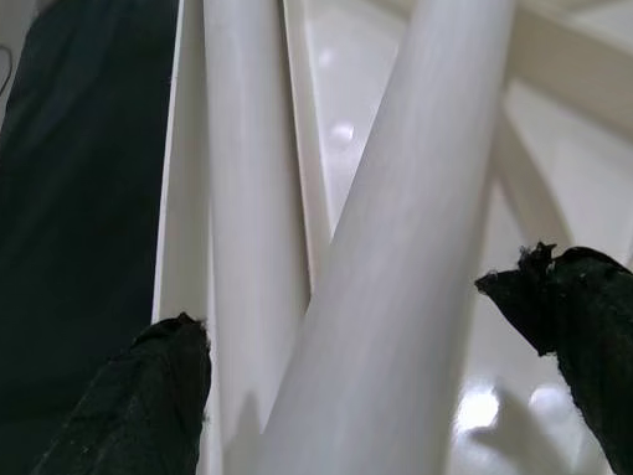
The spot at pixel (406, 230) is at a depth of 138 millimeters.
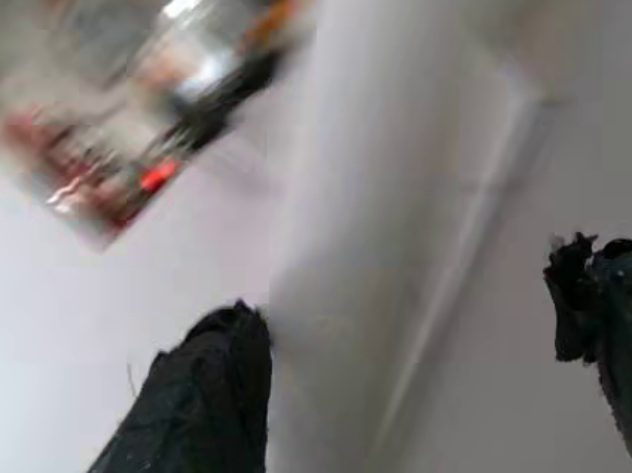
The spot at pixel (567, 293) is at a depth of 100 millimeters.
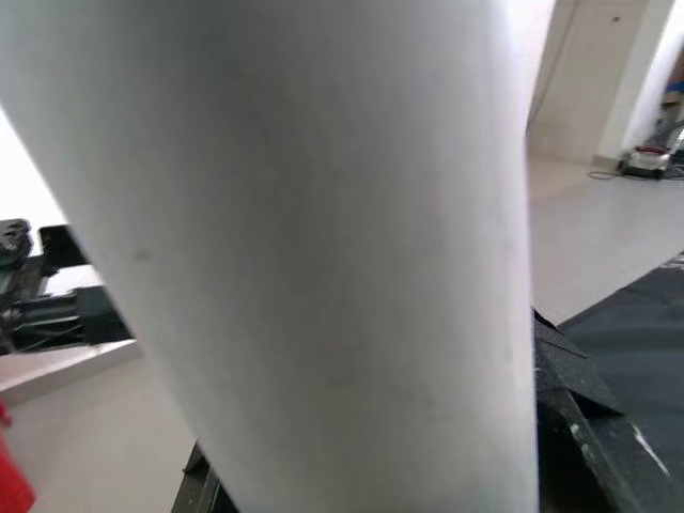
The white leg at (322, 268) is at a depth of 50 millimeters.
